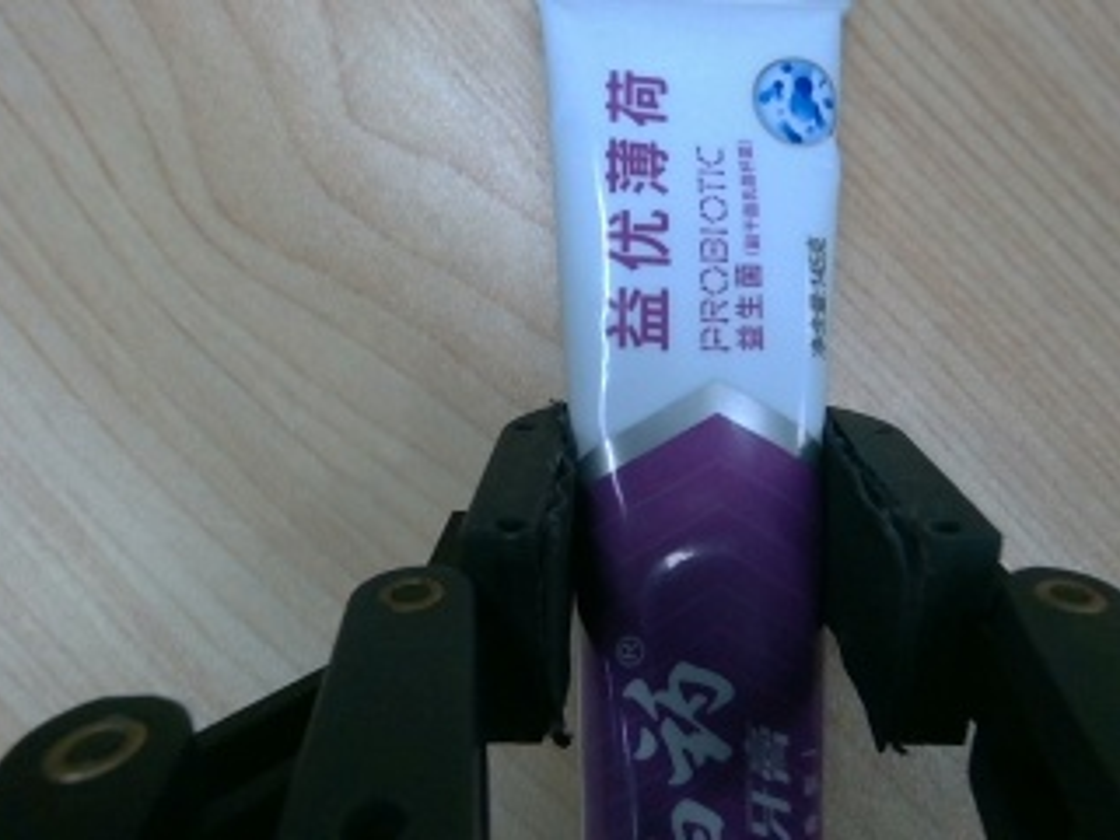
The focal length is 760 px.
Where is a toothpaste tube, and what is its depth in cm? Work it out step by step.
Position in the image: (698, 78)
Endpoints: (572, 420), (820, 420)
Span in the image = 820 - 572 = 248 px
Actual span ≈ 2.8 cm
Depth = focal length * actual span / span in the image = 760 * 2.8 / 248 = 8.6 cm
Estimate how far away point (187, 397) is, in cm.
11.5
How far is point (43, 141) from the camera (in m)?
0.118
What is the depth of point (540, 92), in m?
0.117
